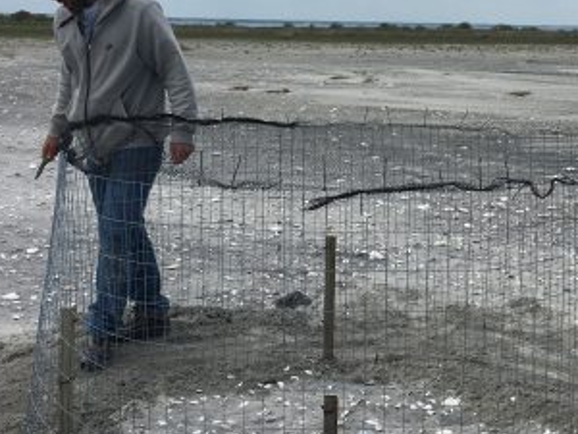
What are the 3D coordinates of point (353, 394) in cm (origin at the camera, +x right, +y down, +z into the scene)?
(35, 95, 589)

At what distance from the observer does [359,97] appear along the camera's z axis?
22.7 m

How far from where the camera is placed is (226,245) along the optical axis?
8.91 meters

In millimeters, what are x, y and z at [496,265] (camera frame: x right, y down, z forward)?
(1591, 370, 8366)

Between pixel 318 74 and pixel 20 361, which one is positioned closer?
pixel 20 361

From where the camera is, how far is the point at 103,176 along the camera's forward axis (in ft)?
18.9

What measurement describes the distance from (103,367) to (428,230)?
10.2 feet

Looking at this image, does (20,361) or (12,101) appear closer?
(20,361)

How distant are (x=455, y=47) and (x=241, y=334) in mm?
46975

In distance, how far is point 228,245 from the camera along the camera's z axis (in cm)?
889

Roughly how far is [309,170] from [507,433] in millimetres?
6766

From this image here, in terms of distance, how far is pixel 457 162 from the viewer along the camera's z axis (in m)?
12.4

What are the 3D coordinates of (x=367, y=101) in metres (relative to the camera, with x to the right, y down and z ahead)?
(1.54, -2.28, 21.74)

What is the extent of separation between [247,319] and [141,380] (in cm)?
115

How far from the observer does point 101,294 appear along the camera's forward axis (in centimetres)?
628

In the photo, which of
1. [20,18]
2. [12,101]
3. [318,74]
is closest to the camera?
[12,101]

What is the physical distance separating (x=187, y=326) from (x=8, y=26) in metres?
63.4

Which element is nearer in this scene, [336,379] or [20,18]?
[336,379]

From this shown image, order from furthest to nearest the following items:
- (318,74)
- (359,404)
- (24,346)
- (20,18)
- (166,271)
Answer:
(20,18) > (318,74) > (166,271) > (24,346) > (359,404)

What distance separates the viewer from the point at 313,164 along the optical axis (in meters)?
11.7

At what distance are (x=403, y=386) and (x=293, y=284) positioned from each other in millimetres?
2139

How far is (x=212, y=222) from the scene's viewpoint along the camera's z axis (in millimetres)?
9597

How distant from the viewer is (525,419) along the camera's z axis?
5.55m
